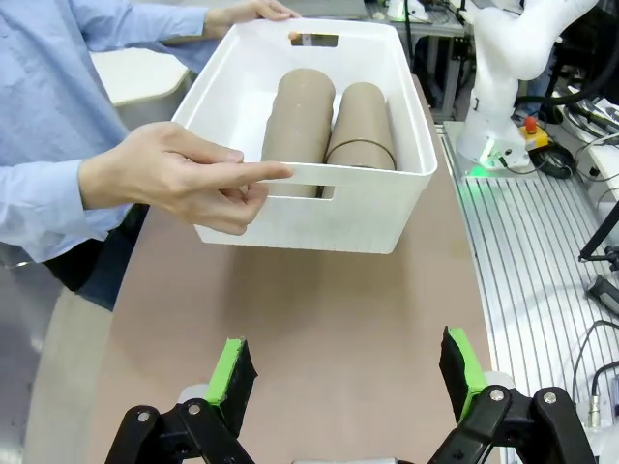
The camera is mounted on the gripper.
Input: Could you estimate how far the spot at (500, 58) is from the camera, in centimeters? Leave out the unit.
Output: 60.6
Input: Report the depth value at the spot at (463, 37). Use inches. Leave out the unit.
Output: 63.5
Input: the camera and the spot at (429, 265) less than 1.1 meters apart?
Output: Yes.
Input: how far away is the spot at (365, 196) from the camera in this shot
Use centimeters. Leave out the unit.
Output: 30.8
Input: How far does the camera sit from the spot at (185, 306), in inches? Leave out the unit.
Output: 20.9
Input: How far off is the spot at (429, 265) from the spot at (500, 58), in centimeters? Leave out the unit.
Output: 48.4
